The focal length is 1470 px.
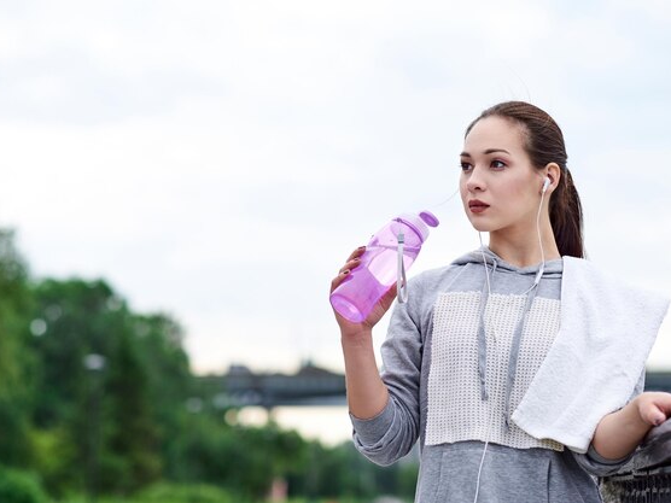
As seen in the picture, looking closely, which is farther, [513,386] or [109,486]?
[109,486]

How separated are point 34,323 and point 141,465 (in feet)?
46.0

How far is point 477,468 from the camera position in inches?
118

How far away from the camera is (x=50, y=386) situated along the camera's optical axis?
236 feet

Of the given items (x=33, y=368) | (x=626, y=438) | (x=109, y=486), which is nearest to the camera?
(x=626, y=438)

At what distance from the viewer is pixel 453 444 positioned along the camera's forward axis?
10.1ft

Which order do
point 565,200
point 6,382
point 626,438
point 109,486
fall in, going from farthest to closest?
point 109,486, point 6,382, point 565,200, point 626,438

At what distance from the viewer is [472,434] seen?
3.04 meters

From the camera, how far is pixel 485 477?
2.97 m

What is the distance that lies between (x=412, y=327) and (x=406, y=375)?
0.37 ft

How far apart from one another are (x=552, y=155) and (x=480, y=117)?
183 millimetres

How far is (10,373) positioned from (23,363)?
5.96 m

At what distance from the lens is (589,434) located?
2887 mm

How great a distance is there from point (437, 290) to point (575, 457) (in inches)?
20.9

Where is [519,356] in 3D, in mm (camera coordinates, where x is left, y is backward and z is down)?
(-383, -3054, 218)

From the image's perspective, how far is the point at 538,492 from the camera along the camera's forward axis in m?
2.96

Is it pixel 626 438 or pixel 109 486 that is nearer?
pixel 626 438

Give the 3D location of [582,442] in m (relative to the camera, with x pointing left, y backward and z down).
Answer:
(-0.49, -2.89, 0.38)

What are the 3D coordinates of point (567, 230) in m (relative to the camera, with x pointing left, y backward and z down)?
(-0.54, -3.42, -0.05)

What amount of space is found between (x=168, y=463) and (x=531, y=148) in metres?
73.3

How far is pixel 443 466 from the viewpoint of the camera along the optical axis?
3055 mm

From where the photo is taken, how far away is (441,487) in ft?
9.93

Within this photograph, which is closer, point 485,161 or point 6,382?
point 485,161
